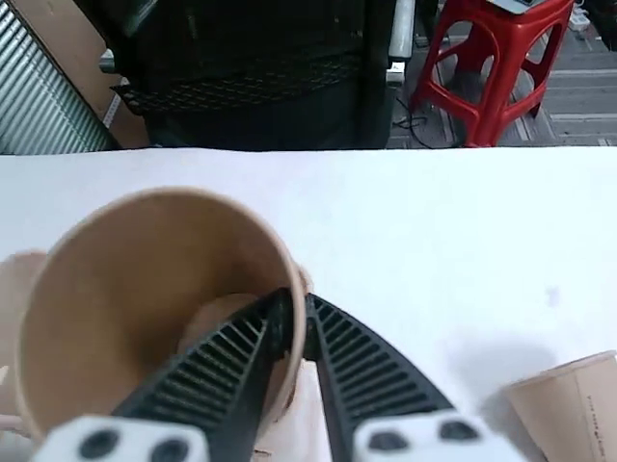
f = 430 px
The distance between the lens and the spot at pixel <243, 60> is 63.2 cm.
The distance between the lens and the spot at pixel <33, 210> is 41.9 cm.
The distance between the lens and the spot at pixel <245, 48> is 62.0 cm.
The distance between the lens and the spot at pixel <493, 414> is 30.1 cm.
